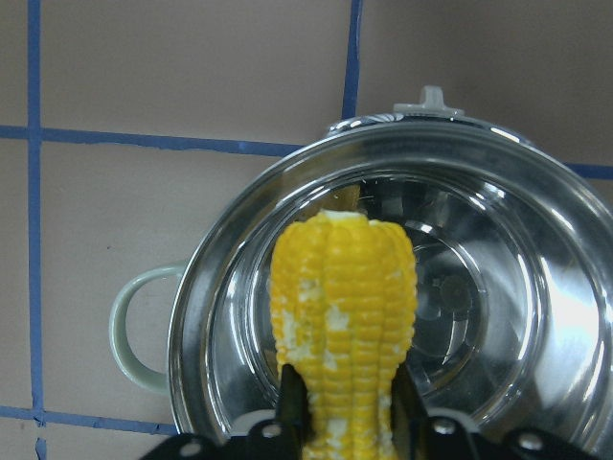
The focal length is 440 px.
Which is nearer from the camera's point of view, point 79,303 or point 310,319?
point 310,319

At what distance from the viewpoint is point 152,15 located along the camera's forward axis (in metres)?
0.327

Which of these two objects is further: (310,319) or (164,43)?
(164,43)

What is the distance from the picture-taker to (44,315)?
367 mm

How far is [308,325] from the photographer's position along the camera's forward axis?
0.151m

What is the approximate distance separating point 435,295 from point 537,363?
2.92 inches

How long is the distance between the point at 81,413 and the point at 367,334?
1.105ft

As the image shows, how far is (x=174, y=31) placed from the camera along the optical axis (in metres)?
0.328

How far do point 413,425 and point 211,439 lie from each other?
0.056 meters

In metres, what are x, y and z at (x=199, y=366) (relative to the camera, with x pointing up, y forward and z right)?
(-0.072, 0.231, -0.058)

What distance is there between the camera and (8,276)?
0.365 meters

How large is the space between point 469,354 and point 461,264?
2.46 inches

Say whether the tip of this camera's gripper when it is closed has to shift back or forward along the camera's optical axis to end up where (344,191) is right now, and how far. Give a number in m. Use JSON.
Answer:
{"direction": "forward", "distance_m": 0.071}

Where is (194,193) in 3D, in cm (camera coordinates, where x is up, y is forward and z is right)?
(2.8, 34.4, -9.0)

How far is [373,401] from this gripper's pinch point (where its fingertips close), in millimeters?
13

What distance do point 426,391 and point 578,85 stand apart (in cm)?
24.1

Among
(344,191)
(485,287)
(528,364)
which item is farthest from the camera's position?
(485,287)

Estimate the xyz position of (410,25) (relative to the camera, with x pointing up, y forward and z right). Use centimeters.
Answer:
(14.5, 31.5, 7.1)

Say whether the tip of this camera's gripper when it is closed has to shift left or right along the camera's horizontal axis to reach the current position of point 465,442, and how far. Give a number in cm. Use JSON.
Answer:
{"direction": "right", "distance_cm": 2.7}

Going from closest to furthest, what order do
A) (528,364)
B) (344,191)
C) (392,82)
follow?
(344,191) → (528,364) → (392,82)

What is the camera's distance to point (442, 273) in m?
0.305

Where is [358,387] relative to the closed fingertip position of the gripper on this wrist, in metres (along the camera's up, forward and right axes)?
(0.005, -0.010, 0.004)

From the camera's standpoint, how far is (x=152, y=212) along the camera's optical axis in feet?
1.142

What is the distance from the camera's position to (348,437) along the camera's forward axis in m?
0.157

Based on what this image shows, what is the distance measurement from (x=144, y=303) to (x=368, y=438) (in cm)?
25.6

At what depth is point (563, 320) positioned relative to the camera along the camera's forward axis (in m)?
0.250

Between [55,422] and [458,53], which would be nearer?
[458,53]
